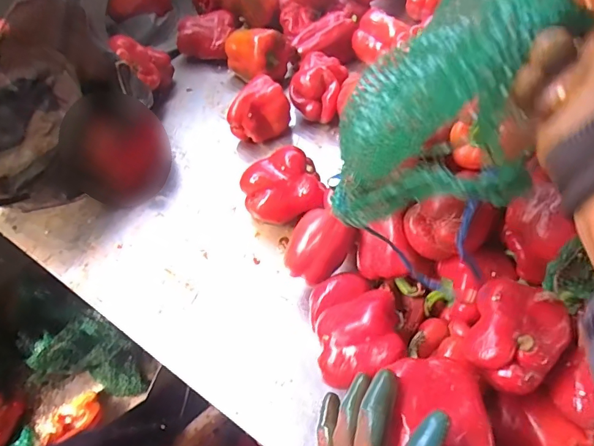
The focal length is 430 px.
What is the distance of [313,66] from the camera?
699mm

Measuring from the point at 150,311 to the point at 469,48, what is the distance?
46.6cm

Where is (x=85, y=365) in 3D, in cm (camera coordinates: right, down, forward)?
(-41.4, 27.9, 84.7)

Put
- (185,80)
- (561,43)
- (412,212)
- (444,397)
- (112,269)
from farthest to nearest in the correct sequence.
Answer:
(185,80) → (112,269) → (412,212) → (444,397) → (561,43)

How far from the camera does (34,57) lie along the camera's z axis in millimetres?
593

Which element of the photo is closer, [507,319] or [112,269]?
[507,319]

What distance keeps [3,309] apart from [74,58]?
0.534 meters

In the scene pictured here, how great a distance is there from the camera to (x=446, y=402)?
0.350m

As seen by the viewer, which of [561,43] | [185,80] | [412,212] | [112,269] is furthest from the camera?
[185,80]

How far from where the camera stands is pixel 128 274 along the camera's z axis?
582mm

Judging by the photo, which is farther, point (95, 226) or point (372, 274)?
point (95, 226)

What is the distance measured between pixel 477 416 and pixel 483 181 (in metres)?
0.204

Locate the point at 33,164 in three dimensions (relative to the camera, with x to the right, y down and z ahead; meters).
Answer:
(-0.346, -0.077, 0.568)

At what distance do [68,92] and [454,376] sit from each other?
1.990 ft

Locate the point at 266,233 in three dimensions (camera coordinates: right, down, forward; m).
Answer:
(-0.044, 0.014, 0.615)

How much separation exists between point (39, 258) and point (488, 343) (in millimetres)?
582

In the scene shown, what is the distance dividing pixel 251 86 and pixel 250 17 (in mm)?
231

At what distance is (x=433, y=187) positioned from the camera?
0.268m

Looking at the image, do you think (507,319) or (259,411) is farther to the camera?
(259,411)

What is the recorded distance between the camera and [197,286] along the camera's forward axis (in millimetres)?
570

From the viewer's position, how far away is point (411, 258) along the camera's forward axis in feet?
1.580

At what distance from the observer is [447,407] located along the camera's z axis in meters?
0.347

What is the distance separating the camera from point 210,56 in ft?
2.688
